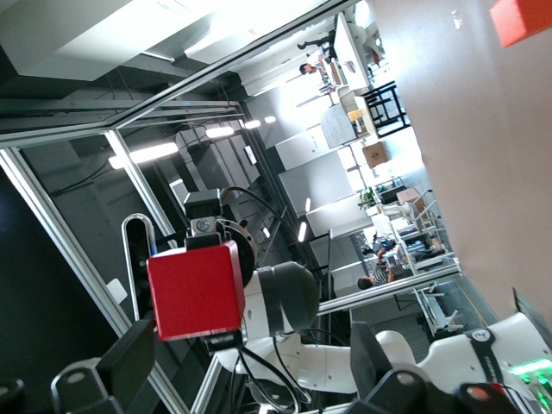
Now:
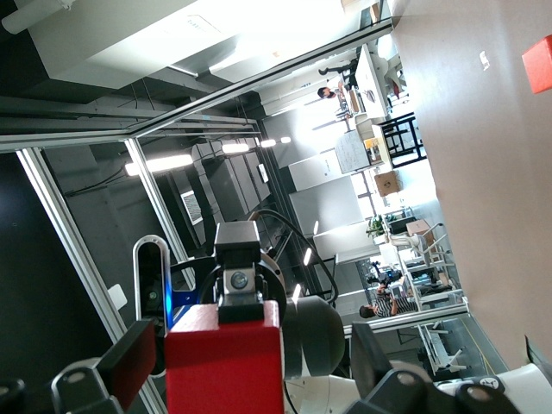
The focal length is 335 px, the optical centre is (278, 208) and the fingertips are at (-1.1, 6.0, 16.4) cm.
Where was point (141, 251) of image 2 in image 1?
[129, 230]
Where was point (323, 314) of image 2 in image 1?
[298, 276]
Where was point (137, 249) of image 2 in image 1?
[125, 230]
